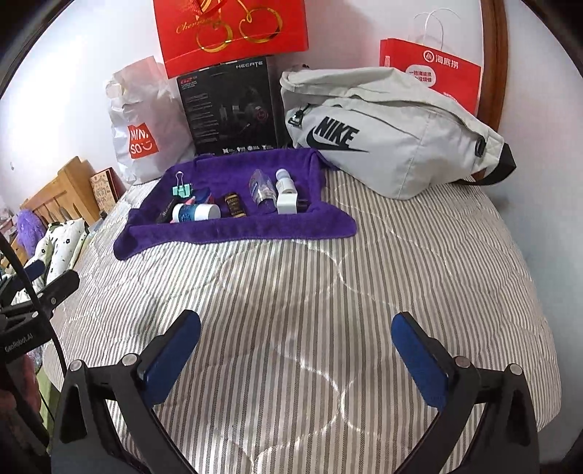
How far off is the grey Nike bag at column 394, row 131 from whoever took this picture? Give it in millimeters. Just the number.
273
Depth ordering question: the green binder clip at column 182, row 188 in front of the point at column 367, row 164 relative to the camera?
nope
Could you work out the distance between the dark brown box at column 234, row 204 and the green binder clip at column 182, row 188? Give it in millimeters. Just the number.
142
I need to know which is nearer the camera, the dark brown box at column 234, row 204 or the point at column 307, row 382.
point at column 307, row 382
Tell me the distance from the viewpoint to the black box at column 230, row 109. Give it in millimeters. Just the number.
409
